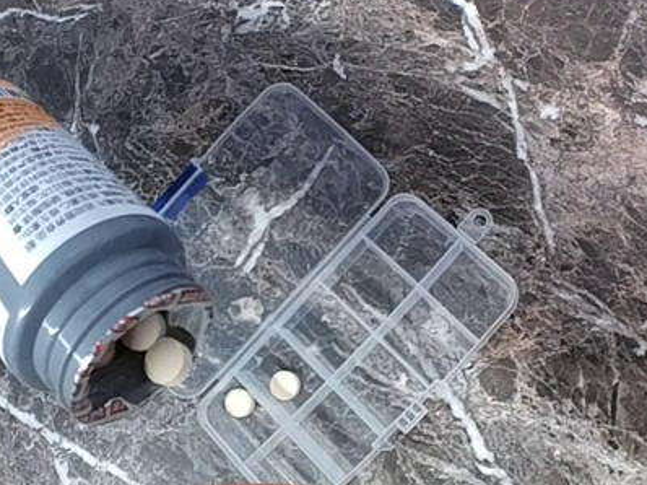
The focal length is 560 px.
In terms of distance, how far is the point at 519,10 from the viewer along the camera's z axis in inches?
9.70

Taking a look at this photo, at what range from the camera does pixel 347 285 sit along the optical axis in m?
0.23

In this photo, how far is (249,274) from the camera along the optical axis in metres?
0.25

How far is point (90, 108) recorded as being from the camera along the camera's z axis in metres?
0.30

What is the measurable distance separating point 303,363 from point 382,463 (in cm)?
5.3

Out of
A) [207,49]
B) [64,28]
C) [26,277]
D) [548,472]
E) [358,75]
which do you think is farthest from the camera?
[64,28]

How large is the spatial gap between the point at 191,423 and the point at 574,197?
0.636 ft

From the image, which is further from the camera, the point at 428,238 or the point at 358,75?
the point at 358,75

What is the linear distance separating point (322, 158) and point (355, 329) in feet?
0.26

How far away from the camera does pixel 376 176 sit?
0.799 feet

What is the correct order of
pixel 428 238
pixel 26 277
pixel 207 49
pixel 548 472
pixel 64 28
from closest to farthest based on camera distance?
1. pixel 26 277
2. pixel 548 472
3. pixel 428 238
4. pixel 207 49
5. pixel 64 28

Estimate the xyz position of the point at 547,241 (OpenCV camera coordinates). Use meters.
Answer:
(0.092, -0.001, 0.218)

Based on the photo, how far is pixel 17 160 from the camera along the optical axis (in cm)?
11.8

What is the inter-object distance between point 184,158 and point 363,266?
107mm

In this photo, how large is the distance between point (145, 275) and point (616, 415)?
18.5 centimetres

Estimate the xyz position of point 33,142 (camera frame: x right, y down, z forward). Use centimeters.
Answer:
(-7.1, -2.6, 12.4)

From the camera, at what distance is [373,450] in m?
0.21

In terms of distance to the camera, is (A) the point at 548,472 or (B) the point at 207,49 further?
(B) the point at 207,49

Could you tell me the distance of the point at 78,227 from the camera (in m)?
0.11

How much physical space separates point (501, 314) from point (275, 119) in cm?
13.7

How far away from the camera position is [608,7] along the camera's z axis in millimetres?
235

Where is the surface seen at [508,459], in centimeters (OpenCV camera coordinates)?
(7.4, 8.4, 20.1)

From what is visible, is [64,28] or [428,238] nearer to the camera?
[428,238]
